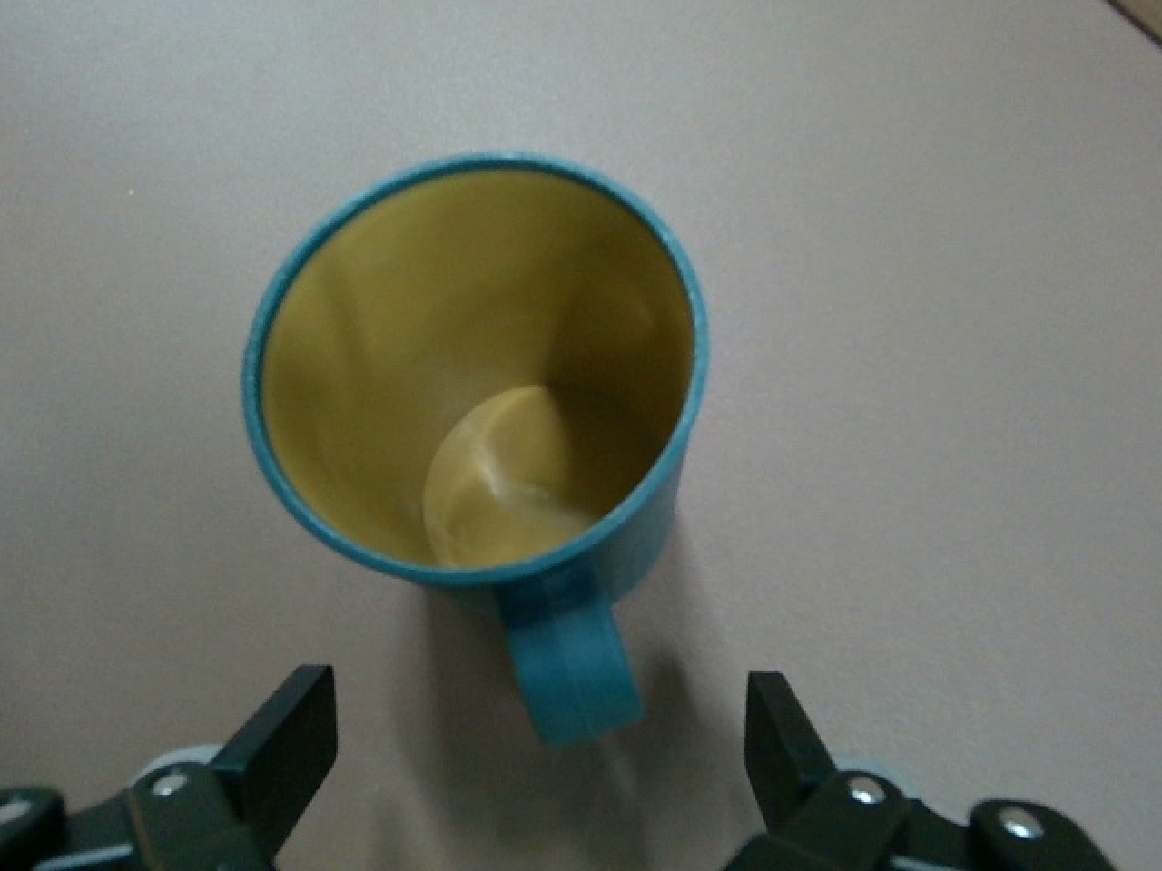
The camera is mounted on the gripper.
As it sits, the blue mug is 9.9 centimeters tall.
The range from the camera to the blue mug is 20.7 centimeters.
